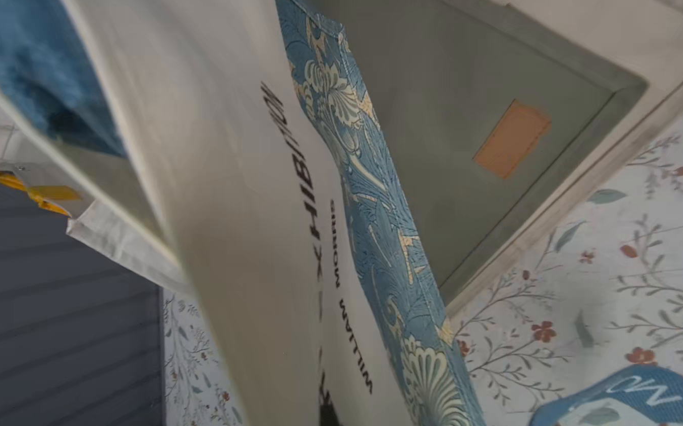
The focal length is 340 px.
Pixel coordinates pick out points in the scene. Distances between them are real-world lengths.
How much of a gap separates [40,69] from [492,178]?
0.935 ft

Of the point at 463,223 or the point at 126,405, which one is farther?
the point at 126,405

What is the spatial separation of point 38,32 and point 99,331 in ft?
2.142

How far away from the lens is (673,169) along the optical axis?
10.72 inches

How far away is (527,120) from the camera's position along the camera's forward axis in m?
0.270

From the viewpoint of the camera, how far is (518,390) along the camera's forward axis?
0.329 metres

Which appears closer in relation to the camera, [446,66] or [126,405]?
[446,66]

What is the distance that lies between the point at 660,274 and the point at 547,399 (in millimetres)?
132

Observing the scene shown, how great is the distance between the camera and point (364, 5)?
31.1 centimetres

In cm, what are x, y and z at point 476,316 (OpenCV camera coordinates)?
(12.9, 9.5, 34.2)

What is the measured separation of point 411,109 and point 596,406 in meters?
0.281

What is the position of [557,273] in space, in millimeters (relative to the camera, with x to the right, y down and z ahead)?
(181, 49, 309)

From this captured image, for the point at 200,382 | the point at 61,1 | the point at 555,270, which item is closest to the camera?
the point at 61,1

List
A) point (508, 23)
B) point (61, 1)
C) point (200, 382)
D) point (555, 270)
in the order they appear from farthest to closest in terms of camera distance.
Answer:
point (200, 382) > point (555, 270) > point (508, 23) > point (61, 1)

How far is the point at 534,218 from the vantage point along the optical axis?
0.925 ft

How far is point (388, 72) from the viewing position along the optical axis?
30.9cm

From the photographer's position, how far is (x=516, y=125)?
10.75 inches

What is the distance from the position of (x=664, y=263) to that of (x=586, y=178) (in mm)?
84

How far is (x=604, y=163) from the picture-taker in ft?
0.869

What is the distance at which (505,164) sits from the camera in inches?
11.05

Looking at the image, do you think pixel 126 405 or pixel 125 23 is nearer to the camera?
pixel 125 23

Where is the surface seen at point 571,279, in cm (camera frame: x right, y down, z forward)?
(19.0, 5.3, 30.4)

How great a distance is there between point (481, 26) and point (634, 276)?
0.214 meters
